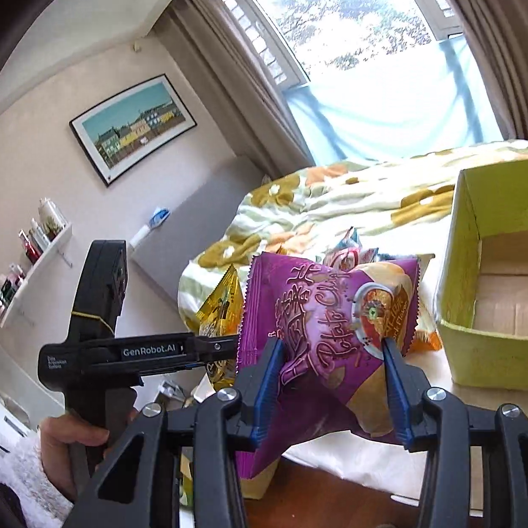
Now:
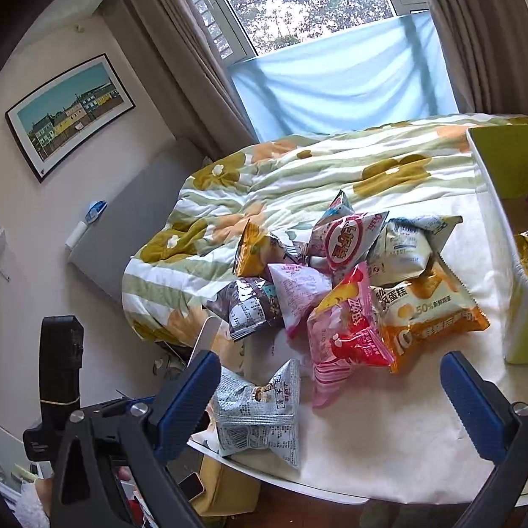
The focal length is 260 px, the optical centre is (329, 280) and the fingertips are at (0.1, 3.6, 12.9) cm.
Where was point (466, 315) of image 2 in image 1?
[420, 337]
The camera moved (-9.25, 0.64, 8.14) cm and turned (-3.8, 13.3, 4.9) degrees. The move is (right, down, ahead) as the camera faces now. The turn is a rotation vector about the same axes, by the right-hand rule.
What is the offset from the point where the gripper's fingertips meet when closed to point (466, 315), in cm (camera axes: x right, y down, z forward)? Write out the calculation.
Same point in image 1: (420, 337)
Lens distortion: too large to triangulate
Depth ~ 22.6 cm
Right of the camera ~ 13.3 cm
Down from the camera ~ 3.5 cm
From the fingertips = (right, down, depth) - fingertips = (13.3, 3.5, 22.6) - (0.1, 3.6, 12.9) = (13.2, -0.1, 9.7) cm
Between the fingers? no
